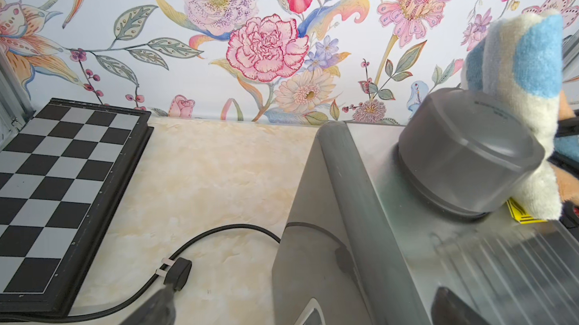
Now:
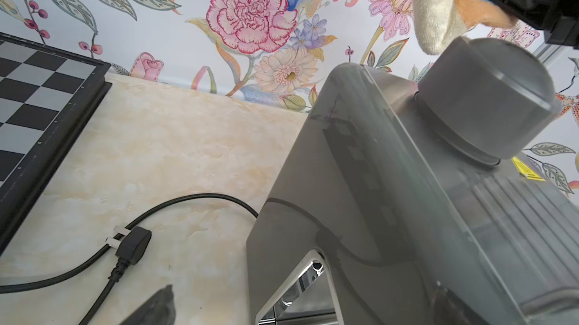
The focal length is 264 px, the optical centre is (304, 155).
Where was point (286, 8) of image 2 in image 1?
[297, 35]
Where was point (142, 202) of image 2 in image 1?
[184, 233]
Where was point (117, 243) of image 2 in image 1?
[164, 273]
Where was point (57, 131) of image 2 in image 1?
[113, 180]
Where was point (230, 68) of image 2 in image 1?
[253, 96]
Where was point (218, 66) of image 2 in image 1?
[242, 97]
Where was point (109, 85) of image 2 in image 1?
[151, 129]
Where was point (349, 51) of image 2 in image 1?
[365, 63]
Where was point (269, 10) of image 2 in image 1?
[282, 40]
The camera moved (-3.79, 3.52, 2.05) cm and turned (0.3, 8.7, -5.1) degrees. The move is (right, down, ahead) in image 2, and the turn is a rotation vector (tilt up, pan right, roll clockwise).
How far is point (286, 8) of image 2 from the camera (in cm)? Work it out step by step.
Match in image 1: (297, 35)
Lens distortion: small, but non-square pixels can throw off triangulation
Estimated depth ≈ 48.1 cm
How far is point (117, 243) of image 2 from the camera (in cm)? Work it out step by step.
Match in image 1: (164, 273)
Lens distortion: small, but non-square pixels can throw off triangulation
Estimated depth ≈ 28.0 cm
